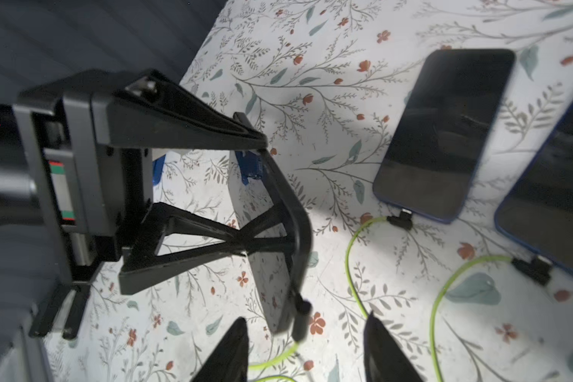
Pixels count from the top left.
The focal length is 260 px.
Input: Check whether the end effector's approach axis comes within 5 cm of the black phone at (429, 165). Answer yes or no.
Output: No.
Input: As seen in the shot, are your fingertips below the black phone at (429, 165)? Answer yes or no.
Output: Yes.
